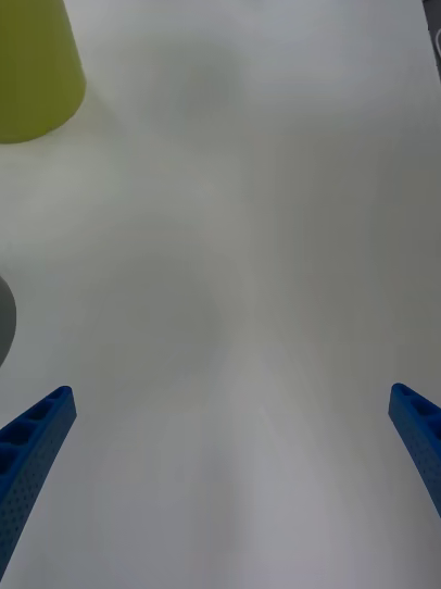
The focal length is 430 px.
- range the surface at (225, 238) to the surface at (319, 178): 4.9 in
- closest between the surface at (319, 178) and the surface at (178, 342): The surface at (178, 342)
- measured distance the surface at (178, 342) to the surface at (205, 413): 2.6 in
- depth excess of the surface at (379, 242) over the surface at (205, 413): 2.3 in
- the surface at (225, 238) depth (from camera): 16.7 in
- the surface at (294, 372) z-depth: 14.4 in
